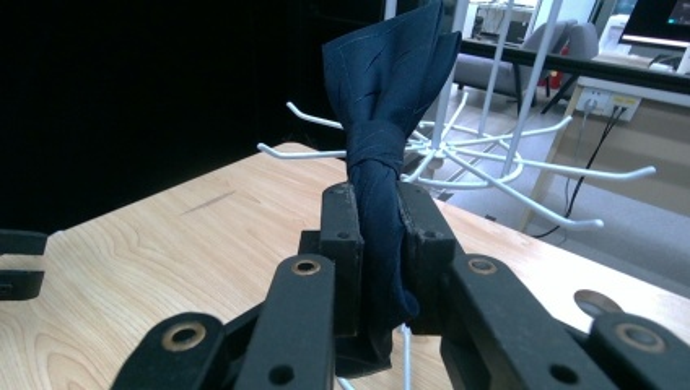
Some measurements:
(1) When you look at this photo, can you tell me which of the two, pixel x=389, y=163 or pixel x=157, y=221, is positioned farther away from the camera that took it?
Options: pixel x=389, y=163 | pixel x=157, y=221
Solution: pixel x=157, y=221
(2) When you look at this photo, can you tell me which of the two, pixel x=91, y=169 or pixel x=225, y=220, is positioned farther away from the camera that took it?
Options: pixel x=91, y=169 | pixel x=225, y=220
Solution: pixel x=91, y=169
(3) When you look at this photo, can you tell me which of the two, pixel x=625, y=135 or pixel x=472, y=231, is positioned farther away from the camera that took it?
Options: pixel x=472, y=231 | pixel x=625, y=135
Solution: pixel x=625, y=135
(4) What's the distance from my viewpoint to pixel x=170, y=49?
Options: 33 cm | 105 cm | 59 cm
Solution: 105 cm
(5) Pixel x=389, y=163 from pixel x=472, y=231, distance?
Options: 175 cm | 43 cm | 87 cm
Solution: 43 cm
